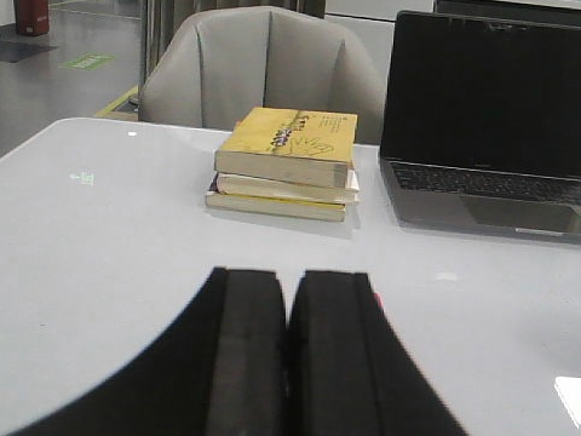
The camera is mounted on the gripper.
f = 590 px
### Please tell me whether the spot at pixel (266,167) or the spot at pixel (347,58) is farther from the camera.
The spot at pixel (347,58)

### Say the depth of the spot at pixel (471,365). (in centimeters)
Approx. 44.1 cm

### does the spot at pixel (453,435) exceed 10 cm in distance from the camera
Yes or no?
No

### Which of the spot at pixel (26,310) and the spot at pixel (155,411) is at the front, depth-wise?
The spot at pixel (155,411)

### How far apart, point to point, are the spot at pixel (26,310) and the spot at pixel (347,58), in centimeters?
Approx. 85.6 cm

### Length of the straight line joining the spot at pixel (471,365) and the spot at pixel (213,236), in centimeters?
Approx. 26.8 cm

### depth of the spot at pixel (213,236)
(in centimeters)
Approx. 58.7 cm

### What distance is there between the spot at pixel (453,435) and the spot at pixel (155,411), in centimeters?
Approx. 3.6 cm

